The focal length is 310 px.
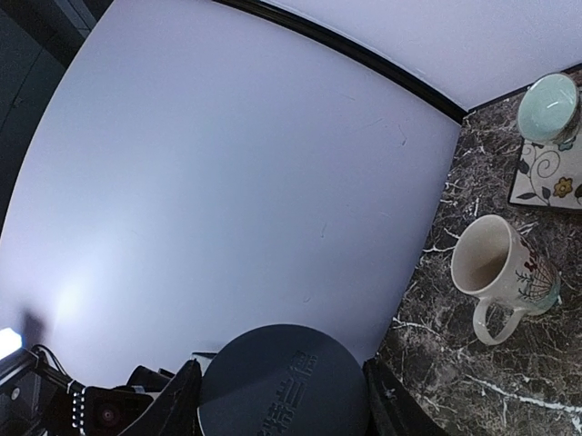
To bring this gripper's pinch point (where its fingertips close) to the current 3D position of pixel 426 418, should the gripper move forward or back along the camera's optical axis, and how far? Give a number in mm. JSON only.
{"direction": "back", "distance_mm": 36}

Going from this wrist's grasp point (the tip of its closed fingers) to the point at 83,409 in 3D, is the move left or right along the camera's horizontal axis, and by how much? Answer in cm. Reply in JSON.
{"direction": "left", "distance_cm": 11.9}

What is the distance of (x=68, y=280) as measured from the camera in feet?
1.891

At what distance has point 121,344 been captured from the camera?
0.594 metres

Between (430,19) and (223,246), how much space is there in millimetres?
611

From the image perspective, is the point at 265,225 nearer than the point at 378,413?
No

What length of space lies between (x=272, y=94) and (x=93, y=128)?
0.406 metres

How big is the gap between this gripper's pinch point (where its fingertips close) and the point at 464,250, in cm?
31.9

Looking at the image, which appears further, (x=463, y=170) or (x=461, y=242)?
(x=463, y=170)

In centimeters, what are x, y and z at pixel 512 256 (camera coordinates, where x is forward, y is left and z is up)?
(24.8, -22.7, -3.7)

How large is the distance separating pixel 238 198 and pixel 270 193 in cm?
6.6

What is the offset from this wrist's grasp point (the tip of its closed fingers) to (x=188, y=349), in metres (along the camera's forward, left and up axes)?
(0.519, 0.203, -0.230)

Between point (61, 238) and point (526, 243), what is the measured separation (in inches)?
32.07

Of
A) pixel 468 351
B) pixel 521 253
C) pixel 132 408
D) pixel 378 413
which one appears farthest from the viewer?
pixel 468 351

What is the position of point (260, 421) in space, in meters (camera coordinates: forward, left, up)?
(0.077, 0.006, -0.059)

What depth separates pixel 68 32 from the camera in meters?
2.070

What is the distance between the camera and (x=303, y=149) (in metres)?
0.646

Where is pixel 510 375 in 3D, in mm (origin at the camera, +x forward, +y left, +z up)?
(290, -293, -201)

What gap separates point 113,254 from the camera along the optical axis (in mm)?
592

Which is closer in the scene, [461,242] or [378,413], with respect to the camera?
[378,413]

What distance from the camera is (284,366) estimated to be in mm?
85

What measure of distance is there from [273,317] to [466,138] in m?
0.586

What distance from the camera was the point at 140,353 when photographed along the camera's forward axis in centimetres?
59.9

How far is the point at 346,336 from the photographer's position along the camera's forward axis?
2.150ft

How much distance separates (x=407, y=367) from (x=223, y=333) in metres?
0.379

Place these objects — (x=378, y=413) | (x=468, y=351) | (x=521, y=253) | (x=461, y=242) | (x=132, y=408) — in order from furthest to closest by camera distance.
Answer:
(x=468, y=351), (x=461, y=242), (x=521, y=253), (x=132, y=408), (x=378, y=413)

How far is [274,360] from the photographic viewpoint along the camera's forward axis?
0.086m
